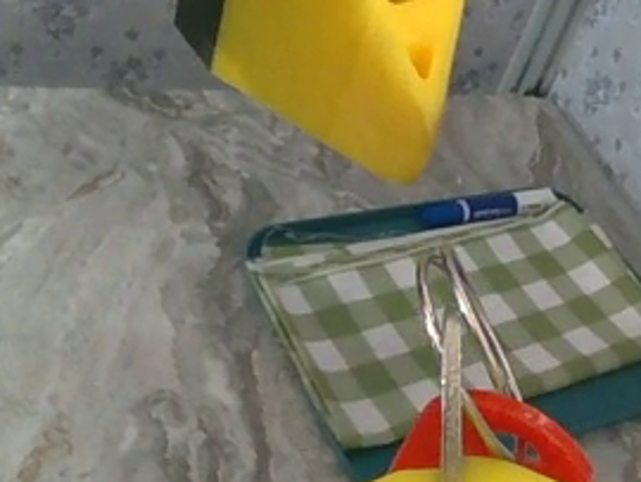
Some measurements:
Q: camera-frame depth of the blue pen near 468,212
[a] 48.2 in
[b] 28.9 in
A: [b] 28.9 in
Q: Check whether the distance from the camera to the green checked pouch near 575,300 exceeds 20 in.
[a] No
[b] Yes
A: [b] Yes
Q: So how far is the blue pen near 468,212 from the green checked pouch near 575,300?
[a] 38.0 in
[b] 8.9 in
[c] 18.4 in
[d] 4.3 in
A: [d] 4.3 in
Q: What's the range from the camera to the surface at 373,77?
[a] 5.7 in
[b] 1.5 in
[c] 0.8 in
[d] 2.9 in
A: [a] 5.7 in
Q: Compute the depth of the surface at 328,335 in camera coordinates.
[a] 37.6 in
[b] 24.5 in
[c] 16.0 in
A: [b] 24.5 in
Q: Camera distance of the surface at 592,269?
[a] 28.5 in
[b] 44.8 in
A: [a] 28.5 in
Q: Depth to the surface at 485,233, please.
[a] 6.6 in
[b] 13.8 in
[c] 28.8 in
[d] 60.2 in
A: [c] 28.8 in
